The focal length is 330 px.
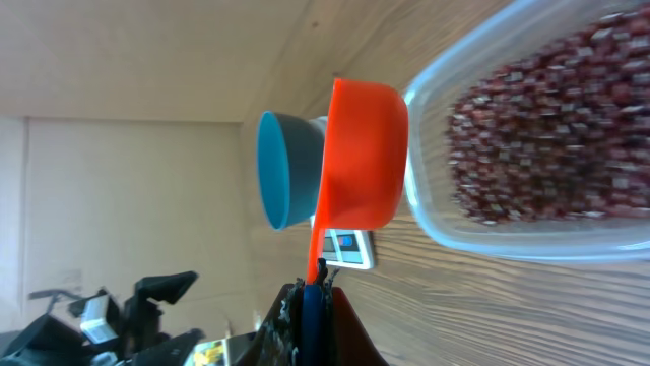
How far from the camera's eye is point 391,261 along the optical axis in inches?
15.32

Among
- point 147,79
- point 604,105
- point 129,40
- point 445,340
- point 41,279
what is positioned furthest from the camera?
point 41,279

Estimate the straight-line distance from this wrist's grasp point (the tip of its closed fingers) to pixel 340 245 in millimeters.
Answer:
381

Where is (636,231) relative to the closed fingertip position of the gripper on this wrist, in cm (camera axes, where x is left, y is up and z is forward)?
(-12.4, 1.5, 3.4)

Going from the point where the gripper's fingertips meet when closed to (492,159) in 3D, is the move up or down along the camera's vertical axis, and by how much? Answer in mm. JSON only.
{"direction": "up", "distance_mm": 49}

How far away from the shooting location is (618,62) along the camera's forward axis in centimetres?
14.7

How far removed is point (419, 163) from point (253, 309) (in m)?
1.134

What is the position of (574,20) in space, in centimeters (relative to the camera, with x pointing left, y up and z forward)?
(-11.7, 7.5, 15.2)

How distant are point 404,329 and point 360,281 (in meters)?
0.102

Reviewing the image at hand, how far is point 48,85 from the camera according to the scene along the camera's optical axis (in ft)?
2.594

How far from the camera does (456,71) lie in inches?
7.80

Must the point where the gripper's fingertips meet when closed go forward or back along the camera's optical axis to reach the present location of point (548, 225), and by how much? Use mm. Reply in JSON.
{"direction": "forward", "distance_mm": 71}

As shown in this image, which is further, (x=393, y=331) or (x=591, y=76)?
(x=393, y=331)

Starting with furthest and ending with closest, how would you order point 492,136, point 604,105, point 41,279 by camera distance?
1. point 41,279
2. point 492,136
3. point 604,105

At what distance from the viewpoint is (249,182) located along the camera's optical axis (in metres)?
1.145

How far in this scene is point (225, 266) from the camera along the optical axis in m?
1.190

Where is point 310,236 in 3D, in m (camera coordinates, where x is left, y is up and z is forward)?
(0.023, -0.106, 0.635)

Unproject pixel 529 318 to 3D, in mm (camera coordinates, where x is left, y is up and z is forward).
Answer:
(-149, -98, 234)

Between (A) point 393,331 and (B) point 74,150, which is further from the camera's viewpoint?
(B) point 74,150

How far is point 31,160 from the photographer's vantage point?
3.305 ft

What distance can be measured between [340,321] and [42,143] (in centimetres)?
130.3

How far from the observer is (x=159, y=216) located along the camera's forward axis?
1.124 m

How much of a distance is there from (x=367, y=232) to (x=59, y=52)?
2.310ft

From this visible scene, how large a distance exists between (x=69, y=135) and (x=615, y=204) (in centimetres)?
131.2

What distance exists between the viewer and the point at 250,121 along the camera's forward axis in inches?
41.59

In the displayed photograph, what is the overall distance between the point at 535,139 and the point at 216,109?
99.7 centimetres
